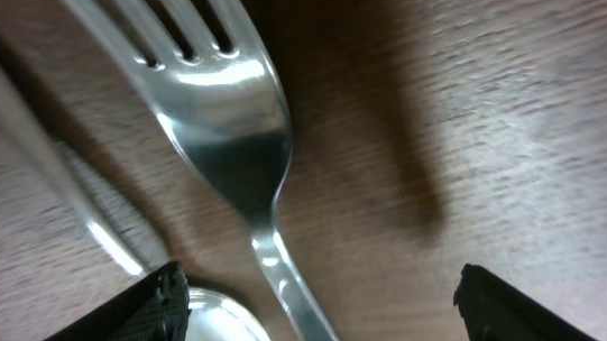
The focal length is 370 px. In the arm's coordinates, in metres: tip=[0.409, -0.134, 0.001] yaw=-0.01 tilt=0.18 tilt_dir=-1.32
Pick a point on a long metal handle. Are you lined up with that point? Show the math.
Long metal handle: at (314, 330)
Where the gripper would land: (320, 251)
Error right in the image ≈ -0.003 m
Error up in the image ≈ -0.040 m
Image right, in the arm's axes = (cos(yaw), sin(yaw)) = (cos(-0.01), sin(-0.01)) = (1.000, -0.010)
Image up, in the arm's axes = (-sin(yaw), cos(yaw)) = (0.010, 1.000)
Move = error right · image right + error up · image up = -0.003 · (1.000, -0.010) + (-0.040) · (0.010, 1.000) = (-0.003, -0.040) m
Target = tip + move = (0.409, -0.134) + (-0.003, -0.040) = (0.406, -0.174) m
Length of the move = √((-0.003)² + (-0.040)²) = 0.040 m
Lined up (within 0.02 m)? 0.040 ≥ 0.02, so no
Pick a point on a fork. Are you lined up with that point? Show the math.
Fork: at (209, 91)
Where the gripper would land: (320, 251)
Error right in the image ≈ -0.022 m
Error up in the image ≈ 0.051 m
Image right, in the arm's axes = (cos(yaw), sin(yaw)) = (cos(-0.01), sin(-0.01)) = (1.000, -0.010)
Image up, in the arm's axes = (-sin(yaw), cos(yaw)) = (0.010, 1.000)
Move = error right · image right + error up · image up = -0.022 · (1.000, -0.010) + 0.051 · (0.010, 1.000) = (-0.021, 0.051) m
Target = tip + move = (0.409, -0.134) + (-0.021, 0.051) = (0.388, -0.083) m
Length of the move = √((-0.021)² + 0.051²) = 0.055 m
Lined up (within 0.02 m)? 0.055 ≥ 0.02, so no
